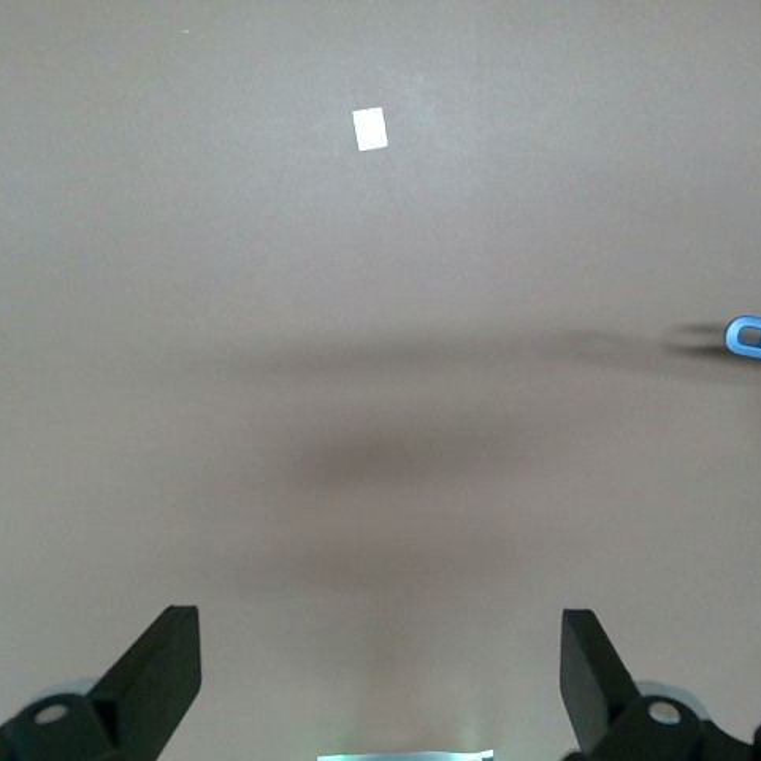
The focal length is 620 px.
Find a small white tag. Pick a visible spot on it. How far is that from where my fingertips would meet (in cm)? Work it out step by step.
Where the fingertips would meet: at (383, 619), depth ≈ 16.4 cm
Small white tag: at (370, 119), depth ≈ 49.8 cm
Ahead = object depth - fingertip depth = 49.8 - 16.4 = 33.4 cm
Right of the fingertips ≈ -3.2 cm
Down from the fingertips ≈ -28.0 cm
Straight-line distance = √(ahead² + right² + down²) = √(33.4² + (-3.2)² + (-28.0)²) = 43.7 cm
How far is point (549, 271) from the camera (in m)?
0.534
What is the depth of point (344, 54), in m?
0.485
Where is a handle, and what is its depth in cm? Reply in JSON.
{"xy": [753, 336], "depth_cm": 47.1}
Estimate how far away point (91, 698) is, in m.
0.112
